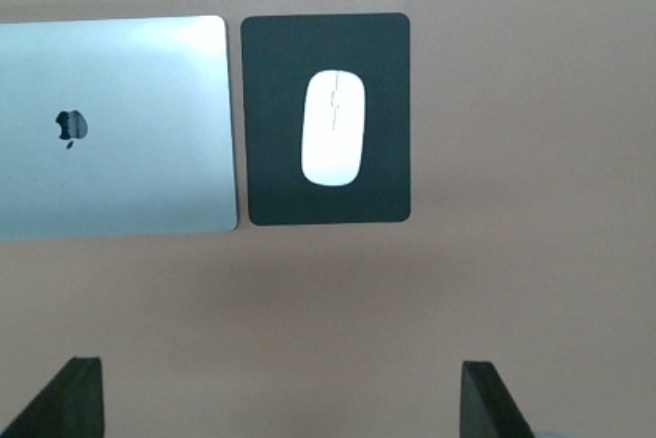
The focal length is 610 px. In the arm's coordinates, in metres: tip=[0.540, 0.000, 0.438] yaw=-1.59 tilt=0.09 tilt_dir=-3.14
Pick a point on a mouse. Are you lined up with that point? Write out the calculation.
Mouse: pixel (333, 127)
Where the gripper would land: (310, 130)
Offset right in the image ~ 0.023 m
Offset up in the image ~ 0.001 m
Image right, in the arm's axes = (cos(yaw), sin(yaw)) = (cos(-1.59), sin(-1.59)) = (-0.019, -1.000)
Image up, in the arm's axes = (-sin(yaw), cos(yaw)) = (1.000, -0.019)
Move = offset right * image right + offset up * image up = 0.023 * (-0.019, -1.000) + 0.001 * (1.000, -0.019) = (0.001, -0.023) m
New position = tip + move = (0.540, 0.000) + (0.001, -0.023) = (0.541, -0.023) m
Length of the move = sqrt(0.001**2 + (-0.023)**2) = 0.023 m
Lined up (within 0.02 m)? 0.023 >= 0.02, so no
